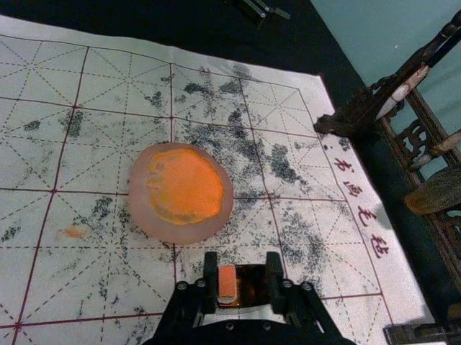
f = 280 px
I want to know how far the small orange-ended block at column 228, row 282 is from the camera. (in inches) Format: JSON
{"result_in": 5.7}
